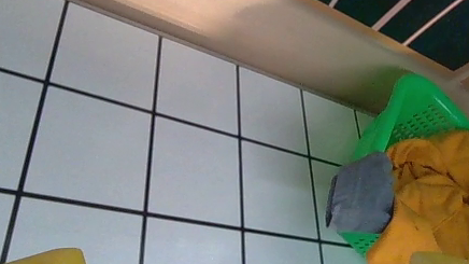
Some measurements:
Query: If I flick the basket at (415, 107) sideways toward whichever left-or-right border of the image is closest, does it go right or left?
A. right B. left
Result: A.
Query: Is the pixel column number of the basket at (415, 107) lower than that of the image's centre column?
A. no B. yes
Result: A.
